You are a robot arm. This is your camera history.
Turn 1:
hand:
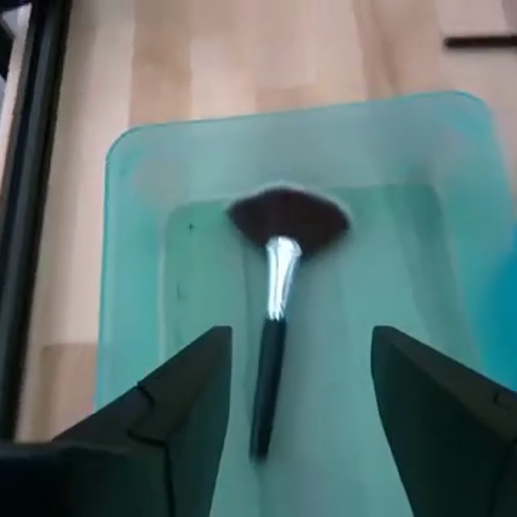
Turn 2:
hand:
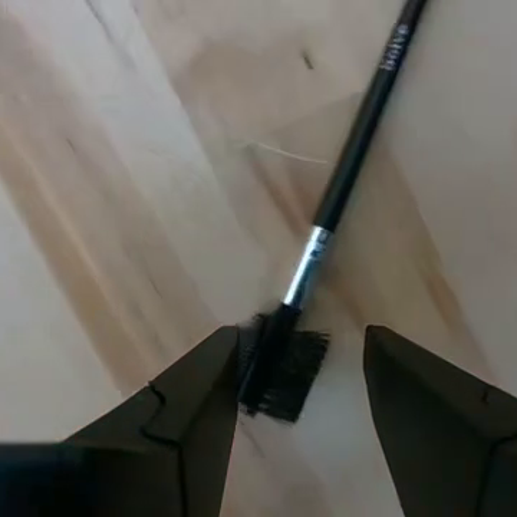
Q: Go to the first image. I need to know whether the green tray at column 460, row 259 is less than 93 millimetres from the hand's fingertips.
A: No
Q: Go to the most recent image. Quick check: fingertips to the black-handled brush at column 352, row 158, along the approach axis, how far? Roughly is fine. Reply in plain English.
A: Looks like 24 millimetres.
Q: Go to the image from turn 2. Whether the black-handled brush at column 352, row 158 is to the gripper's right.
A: Yes
